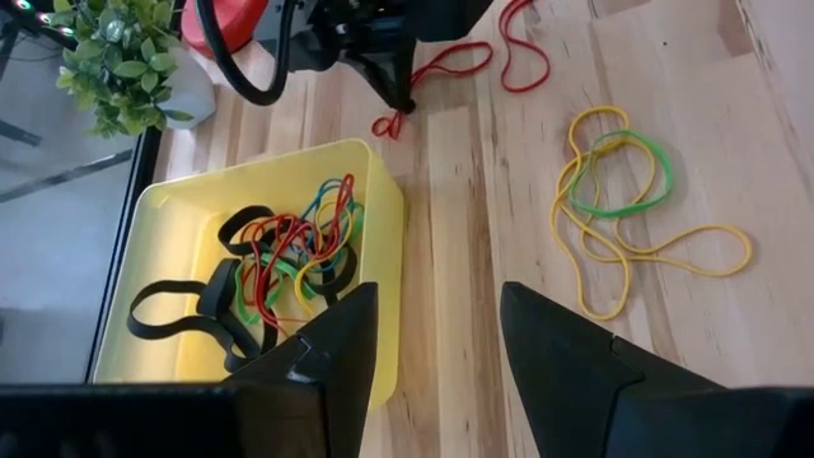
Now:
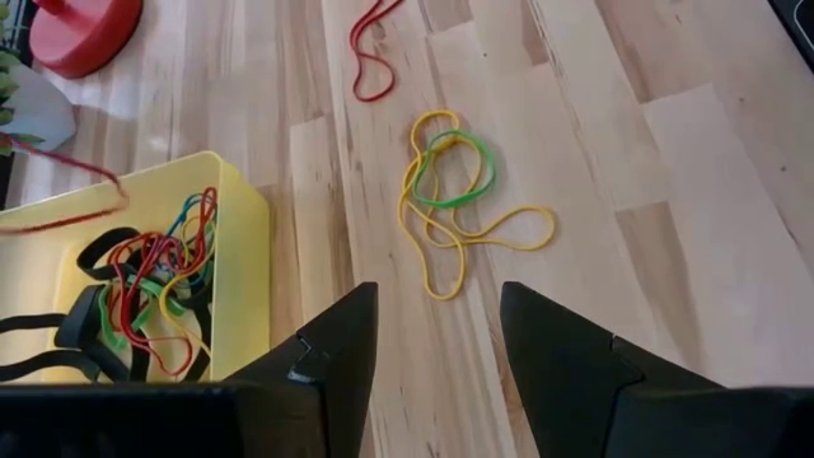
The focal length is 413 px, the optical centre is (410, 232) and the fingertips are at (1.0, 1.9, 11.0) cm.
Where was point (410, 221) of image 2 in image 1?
[563, 228]
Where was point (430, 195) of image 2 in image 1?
[589, 201]
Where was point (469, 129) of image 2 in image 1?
[642, 129]
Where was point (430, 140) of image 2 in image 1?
[593, 140]
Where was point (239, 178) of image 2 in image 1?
[381, 167]
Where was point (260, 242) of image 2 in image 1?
[393, 234]
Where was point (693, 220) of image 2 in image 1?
out of view
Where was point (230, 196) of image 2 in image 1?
[372, 185]
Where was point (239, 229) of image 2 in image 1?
[375, 219]
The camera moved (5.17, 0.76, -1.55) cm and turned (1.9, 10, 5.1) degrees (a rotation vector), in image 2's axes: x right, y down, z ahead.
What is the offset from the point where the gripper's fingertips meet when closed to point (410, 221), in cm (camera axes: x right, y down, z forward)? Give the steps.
Same point in image 1: (563, 228)
Lens distortion: small
Corrected for the turn = (563, 228) rotated by (-1.9, -10, -5.1) degrees = (485, 232)
Disparity in x = 485 - 410 = 75 px
Pixels from centre = 485 - 410 = 75 px
Depth = (focal length * move right - pixels from centre * move ahead) / disparity = (413 * 5.17 - 75 * (-1.55)) / 75 = (2135.21 - (-116.25)) / 75 = 2251.46 / 75 = 30.0 cm
Right of the camera = (x - centre x) * depth / focal length = (410 - 410) * 30.0 / 413 = 0.0 cm
Down from the camera = (y - centre y) * depth / focal length = (221 - 232) * 30.0 / 413 = -0.8 cm
From the fingertips = (right, down, depth) - fingertips = (0.0, -0.8, 30.0) - (1.0, 1.9, 11.0) = (-1.0, -2.7, 19.0) cm
Between the fingers? no
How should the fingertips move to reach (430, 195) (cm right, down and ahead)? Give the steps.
Same point in image 1: (589, 201)
Lens distortion: small
Corrected for the turn = (589, 201) rotated by (-1.9, -10, -5.1) degrees = (506, 204)
Disparity in x = 506 - 430 = 76 px
Pixels from centre = 506 - 410 = 96 px
Depth = (focal length * move right - pixels from centre * move ahead) / disparity = (413 * 5.17 - 96 * (-1.55)) / 76 = (2135.21 - (-148.8)) / 76 = 2284.01 / 76 = 30.1 cm
Right of the camera = (x - centre x) * depth / focal length = (430 - 410) * 30.1 / 413 = 1.5 cm
Down from the camera = (y - centre y) * depth / focal length = (195 - 232) * 30.1 / 413 = -2.7 cm
From the fingertips = (right, down, depth) - fingertips = (1.5, -2.7, 30.1) - (1.0, 1.9, 11.0) = (0.5, -4.6, 19.1) cm
Between the fingers? no
